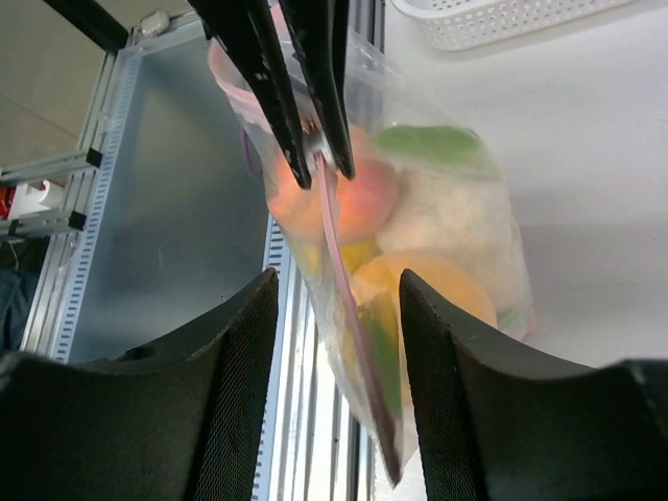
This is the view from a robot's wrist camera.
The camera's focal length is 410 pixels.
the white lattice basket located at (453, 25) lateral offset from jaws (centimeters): 13 to the right
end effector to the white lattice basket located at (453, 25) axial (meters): 0.41
